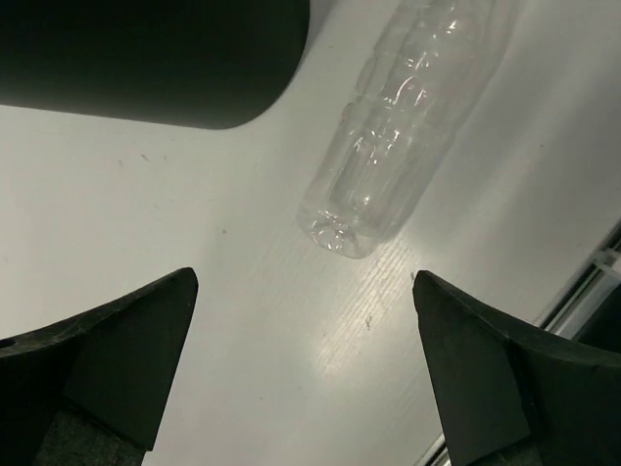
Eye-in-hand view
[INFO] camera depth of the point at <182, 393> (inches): 15.9
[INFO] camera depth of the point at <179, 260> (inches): 15.0
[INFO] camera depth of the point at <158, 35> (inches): 7.3
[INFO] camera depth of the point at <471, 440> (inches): 3.7
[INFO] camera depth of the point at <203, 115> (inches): 10.9
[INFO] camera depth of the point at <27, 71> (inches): 6.4
